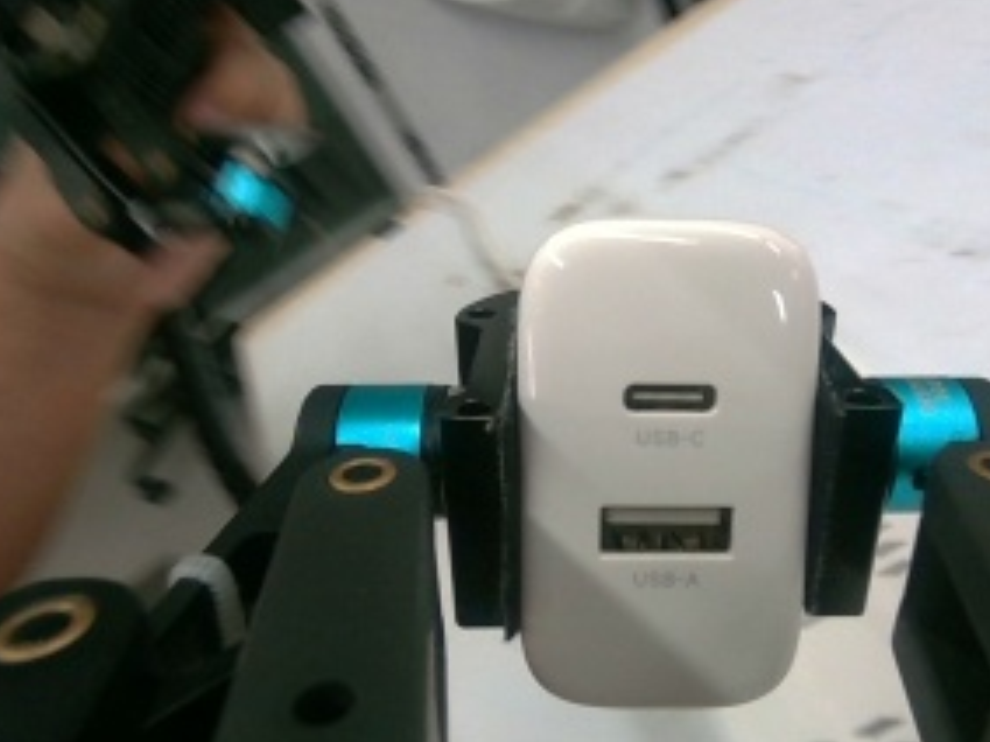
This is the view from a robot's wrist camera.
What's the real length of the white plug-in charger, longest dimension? The true length of the white plug-in charger, not its pixel size, is 5.9cm.
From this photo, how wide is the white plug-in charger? The physical width of the white plug-in charger comes out to 3.4cm.
